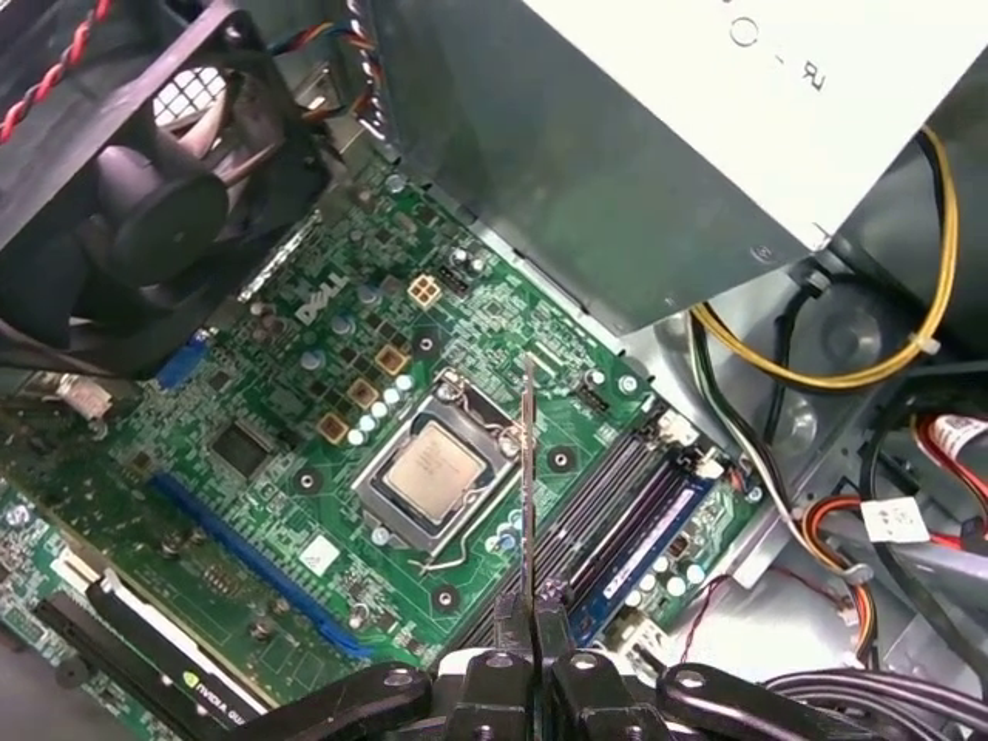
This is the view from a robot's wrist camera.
To reach the CPU socket starting at the fan, which would be the wrong way to move in the image, left or right? Format: JSON
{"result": "left"}
If a robot used the CPU socket's position as its estimate of where the fan is, which way would that estimate be off in the image, right or left? Format: JSON
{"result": "right"}
Sorting by position in the frame with the highest in the image listed first, which of the fan or the CPU socket comes first? Format: JSON
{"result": "the fan"}
If the photo were rotated 90 degrees clockwise, which would be further right: the fan or the CPU socket? Format: JSON
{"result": "the fan"}
